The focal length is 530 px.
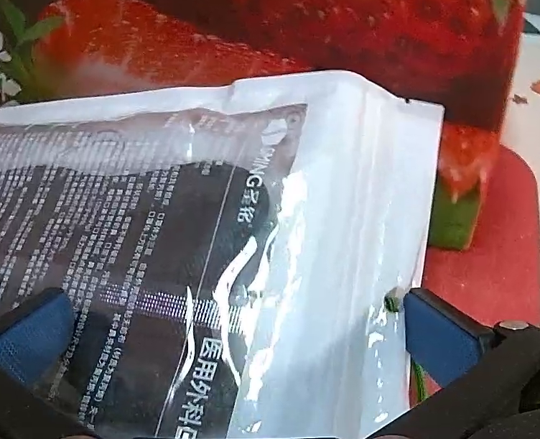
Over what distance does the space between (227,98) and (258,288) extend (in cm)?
9.6

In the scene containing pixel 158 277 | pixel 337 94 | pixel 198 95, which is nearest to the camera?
pixel 158 277

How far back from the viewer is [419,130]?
0.628 ft

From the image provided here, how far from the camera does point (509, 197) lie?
0.297 meters

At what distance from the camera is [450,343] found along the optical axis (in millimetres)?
109

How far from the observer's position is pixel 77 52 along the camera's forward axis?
0.251 m

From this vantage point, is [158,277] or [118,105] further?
[118,105]

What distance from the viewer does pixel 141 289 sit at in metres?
0.158

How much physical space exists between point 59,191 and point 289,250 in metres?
0.093

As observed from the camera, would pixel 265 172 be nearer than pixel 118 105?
Yes

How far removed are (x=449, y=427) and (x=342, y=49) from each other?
0.175 meters

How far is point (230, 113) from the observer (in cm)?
20.8

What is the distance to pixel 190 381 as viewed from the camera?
14.0 centimetres

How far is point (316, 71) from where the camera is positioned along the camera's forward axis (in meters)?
0.221

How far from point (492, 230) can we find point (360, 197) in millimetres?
151

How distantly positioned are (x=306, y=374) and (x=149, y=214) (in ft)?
0.242

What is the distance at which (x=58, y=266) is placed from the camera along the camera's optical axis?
171 millimetres

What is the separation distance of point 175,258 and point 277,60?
0.106 m

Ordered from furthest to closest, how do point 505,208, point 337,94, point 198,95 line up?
point 505,208 → point 198,95 → point 337,94

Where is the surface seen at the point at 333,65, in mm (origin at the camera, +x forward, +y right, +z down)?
(217, 27, -64)

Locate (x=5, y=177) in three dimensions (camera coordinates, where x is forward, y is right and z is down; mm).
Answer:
(201, -108, -15)

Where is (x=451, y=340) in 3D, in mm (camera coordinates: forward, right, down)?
(109, 39, 26)

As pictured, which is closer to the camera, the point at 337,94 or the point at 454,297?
the point at 337,94
